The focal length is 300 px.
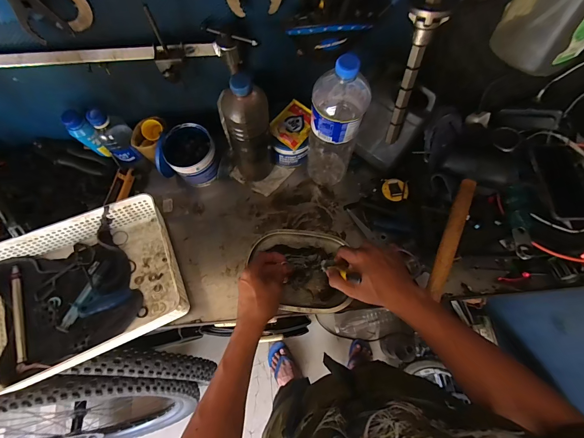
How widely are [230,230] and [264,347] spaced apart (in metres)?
0.883

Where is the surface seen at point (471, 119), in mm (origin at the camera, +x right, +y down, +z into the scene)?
(359, -198, 602)

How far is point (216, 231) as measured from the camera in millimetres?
644

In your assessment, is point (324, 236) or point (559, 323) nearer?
point (324, 236)

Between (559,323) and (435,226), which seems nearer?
(435,226)

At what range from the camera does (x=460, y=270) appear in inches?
23.39

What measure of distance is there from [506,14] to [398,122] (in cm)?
32.3

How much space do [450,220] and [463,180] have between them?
0.079 m

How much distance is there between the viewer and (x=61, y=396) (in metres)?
0.713

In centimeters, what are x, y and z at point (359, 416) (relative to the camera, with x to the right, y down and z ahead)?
(8.1, 23.6, 36.0)

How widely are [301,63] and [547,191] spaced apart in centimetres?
50.3

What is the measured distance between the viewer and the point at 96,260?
23.28 inches

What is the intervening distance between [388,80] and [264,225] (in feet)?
1.216

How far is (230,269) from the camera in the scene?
1.995 feet

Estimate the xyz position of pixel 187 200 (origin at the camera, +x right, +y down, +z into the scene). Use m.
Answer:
(-0.233, -0.041, 0.670)

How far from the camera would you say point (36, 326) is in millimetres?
542

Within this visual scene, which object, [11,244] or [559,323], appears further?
[559,323]

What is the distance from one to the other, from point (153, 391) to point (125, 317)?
1.382 feet

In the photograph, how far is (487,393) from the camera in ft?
1.213

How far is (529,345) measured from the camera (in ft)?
2.827

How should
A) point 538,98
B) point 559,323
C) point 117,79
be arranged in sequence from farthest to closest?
point 559,323 > point 538,98 > point 117,79

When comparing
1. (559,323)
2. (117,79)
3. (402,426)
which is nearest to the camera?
(402,426)

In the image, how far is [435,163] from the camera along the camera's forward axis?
596 mm
